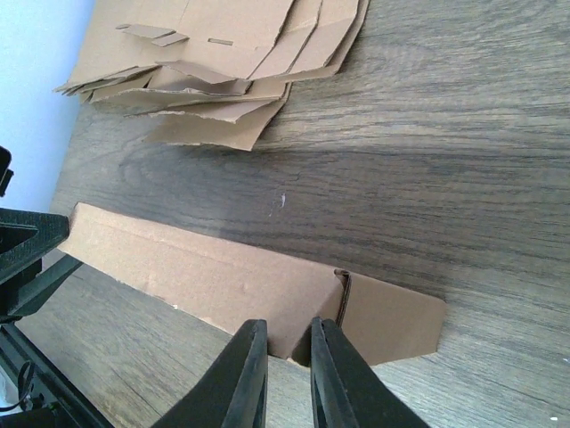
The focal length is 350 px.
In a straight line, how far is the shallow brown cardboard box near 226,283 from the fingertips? 3.3 cm
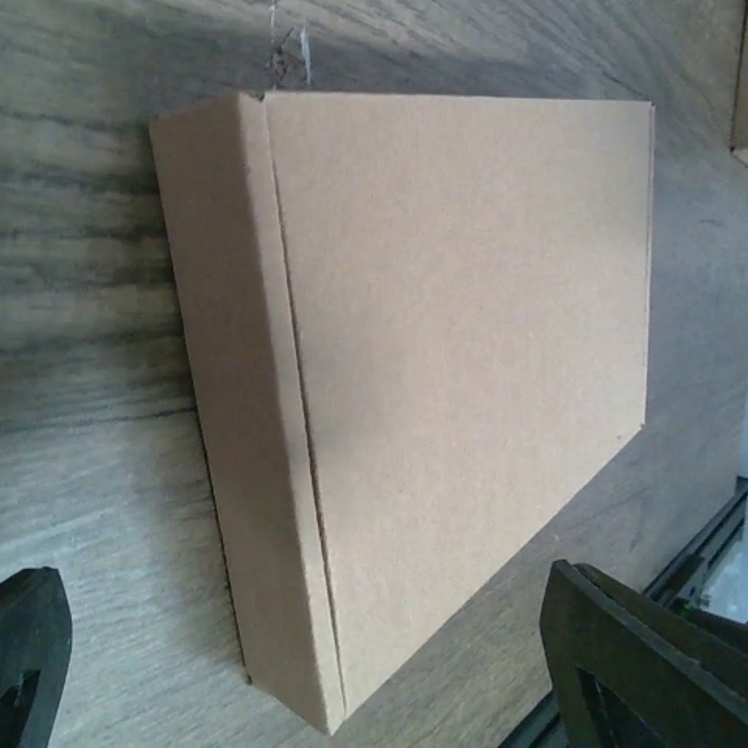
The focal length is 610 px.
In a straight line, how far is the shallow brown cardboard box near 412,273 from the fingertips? 7.2 cm
